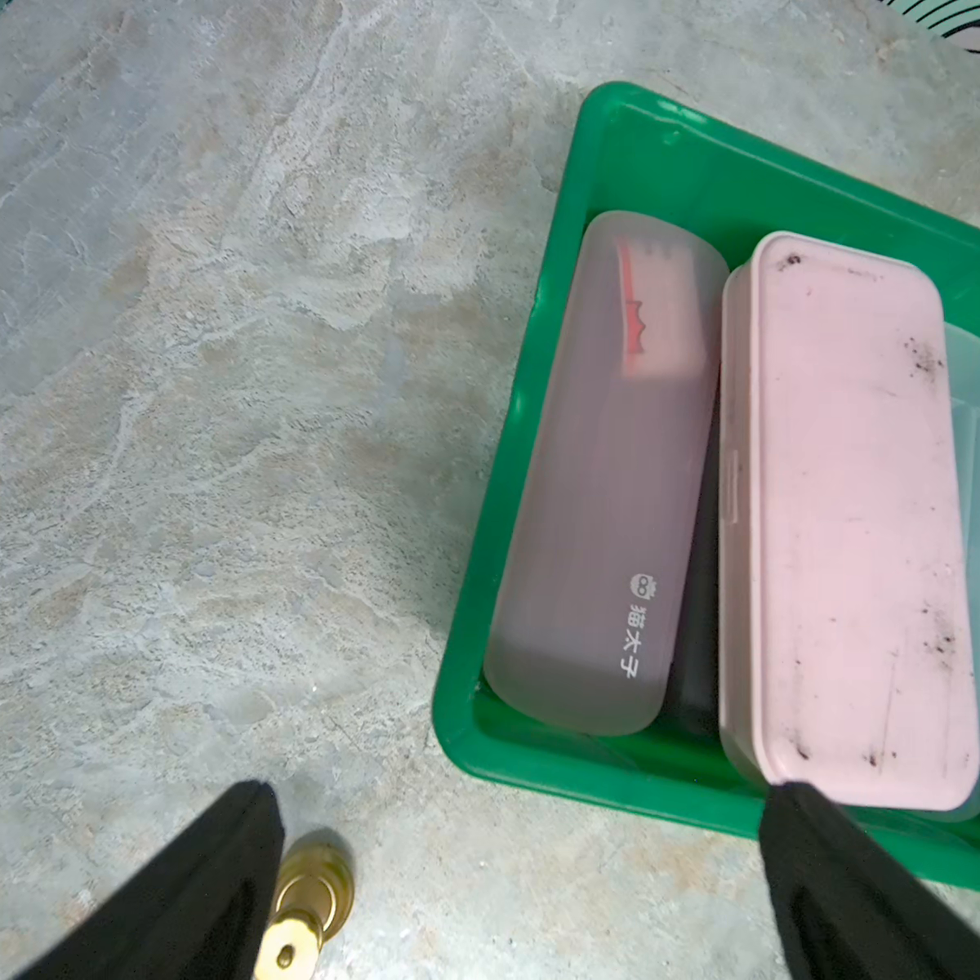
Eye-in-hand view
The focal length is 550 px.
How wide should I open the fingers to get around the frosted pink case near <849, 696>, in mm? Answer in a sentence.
The estimated width of the frosted pink case near <849, 696> is 96 millimetres.
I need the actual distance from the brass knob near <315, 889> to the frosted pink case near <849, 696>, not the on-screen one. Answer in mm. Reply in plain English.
Straight-line distance, the brass knob near <315, 889> to the frosted pink case near <849, 696>: 194 millimetres.
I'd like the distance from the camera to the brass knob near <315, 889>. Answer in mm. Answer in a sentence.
The estimated depth of the brass knob near <315, 889> from the camera is 183 millimetres.
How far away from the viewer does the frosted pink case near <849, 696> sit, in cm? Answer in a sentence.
In camera coordinates, the frosted pink case near <849, 696> has a depth of 19.5 centimetres.
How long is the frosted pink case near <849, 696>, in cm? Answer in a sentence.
End to end, the frosted pink case near <849, 696> spans about 20.8 centimetres.
